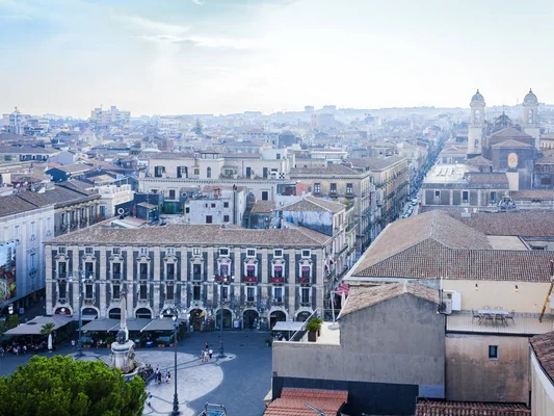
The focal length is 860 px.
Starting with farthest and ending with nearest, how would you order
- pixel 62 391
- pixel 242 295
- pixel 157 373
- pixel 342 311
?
pixel 242 295
pixel 157 373
pixel 342 311
pixel 62 391

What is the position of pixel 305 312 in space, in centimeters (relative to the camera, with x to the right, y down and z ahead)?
(222, 825, 6762)

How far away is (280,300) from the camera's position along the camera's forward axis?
67.7 metres

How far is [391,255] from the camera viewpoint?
163 ft

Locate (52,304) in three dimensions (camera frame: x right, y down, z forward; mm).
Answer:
(-18258, 7820, 69658)

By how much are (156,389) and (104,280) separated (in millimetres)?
17861

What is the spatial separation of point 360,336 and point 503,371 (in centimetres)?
658

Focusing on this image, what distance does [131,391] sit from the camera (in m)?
35.4

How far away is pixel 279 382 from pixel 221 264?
28.8 metres

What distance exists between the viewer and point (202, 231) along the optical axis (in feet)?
231

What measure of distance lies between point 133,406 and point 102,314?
34234mm

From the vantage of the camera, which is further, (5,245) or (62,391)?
(5,245)

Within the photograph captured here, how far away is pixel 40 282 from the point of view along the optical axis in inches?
3134

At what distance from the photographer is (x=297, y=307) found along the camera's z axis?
67747 mm

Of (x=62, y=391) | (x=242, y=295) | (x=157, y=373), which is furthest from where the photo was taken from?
(x=242, y=295)

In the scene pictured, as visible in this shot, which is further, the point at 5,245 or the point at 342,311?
the point at 5,245

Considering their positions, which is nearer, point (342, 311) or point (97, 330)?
point (342, 311)

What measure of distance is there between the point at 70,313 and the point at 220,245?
13.5 m

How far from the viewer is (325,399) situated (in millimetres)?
38777

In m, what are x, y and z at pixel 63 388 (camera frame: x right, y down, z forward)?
(-8.21, 6.95, 32.98)

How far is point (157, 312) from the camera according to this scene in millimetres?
68517

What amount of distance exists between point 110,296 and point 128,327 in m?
5.00

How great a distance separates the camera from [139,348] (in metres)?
63.1
